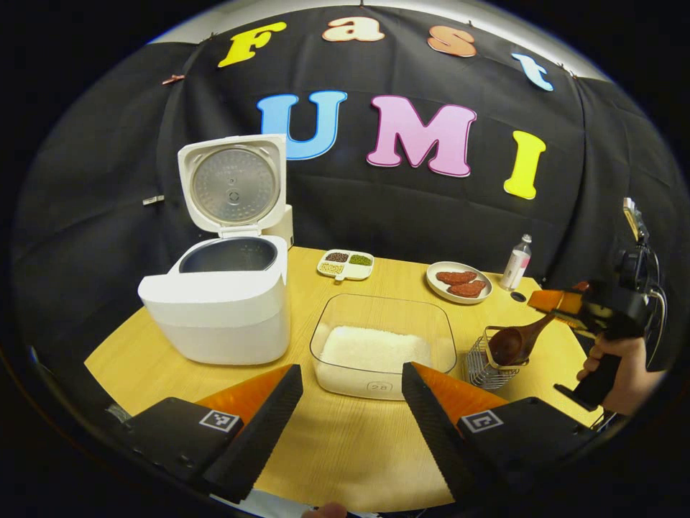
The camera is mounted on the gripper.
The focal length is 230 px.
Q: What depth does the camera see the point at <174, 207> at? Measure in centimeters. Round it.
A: ~78 centimeters
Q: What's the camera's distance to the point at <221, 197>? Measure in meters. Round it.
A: ~0.45 meters
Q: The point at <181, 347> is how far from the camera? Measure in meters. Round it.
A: ~0.28 meters
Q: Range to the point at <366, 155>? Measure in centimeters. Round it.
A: ~69 centimeters
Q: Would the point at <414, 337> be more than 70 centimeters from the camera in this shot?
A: no
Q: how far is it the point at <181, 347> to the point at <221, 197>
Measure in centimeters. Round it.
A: ~36 centimeters
